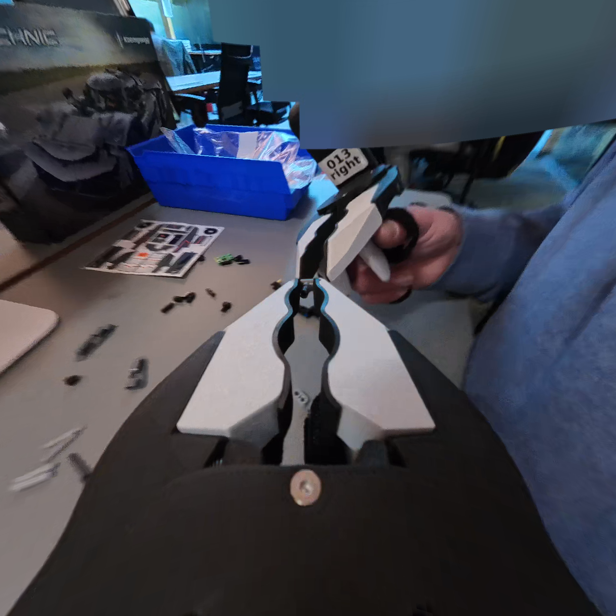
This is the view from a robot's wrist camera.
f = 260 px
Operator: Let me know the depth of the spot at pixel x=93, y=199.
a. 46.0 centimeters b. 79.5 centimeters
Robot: a.
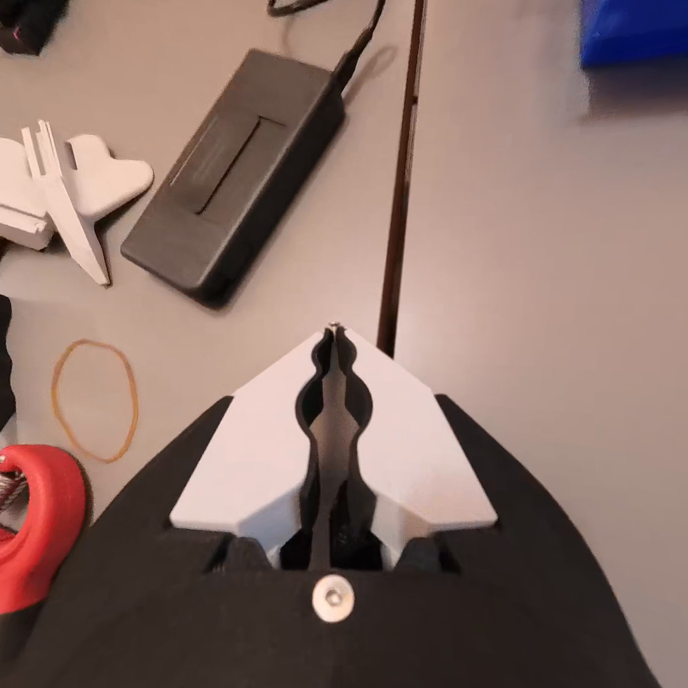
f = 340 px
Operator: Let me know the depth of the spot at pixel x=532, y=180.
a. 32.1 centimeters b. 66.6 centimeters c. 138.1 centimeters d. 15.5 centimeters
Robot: d.
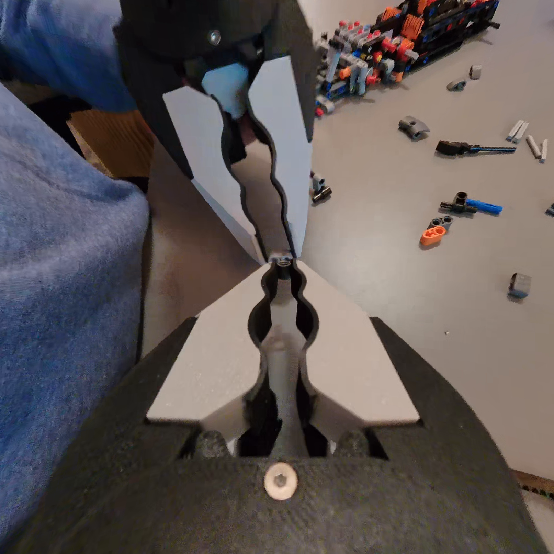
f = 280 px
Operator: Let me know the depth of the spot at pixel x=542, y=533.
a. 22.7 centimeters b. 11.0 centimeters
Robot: b.
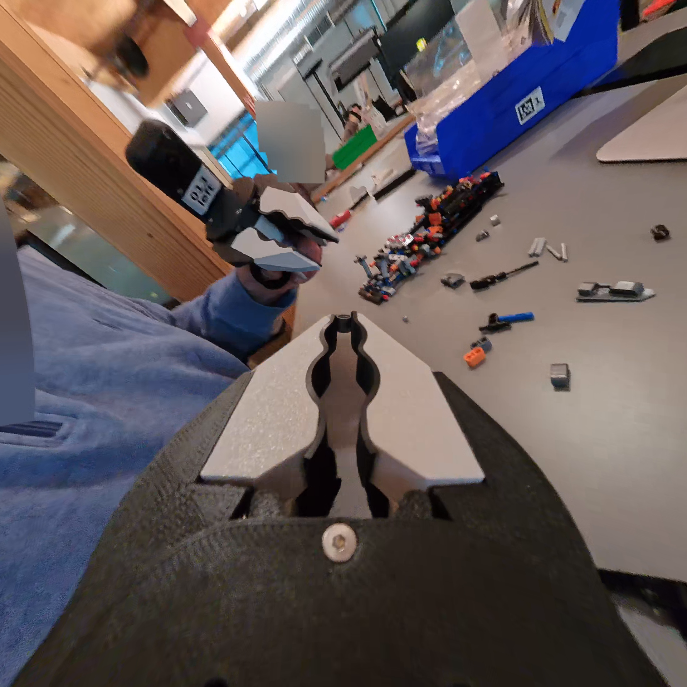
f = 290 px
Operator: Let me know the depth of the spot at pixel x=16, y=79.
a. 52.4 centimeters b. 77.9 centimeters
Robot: a.
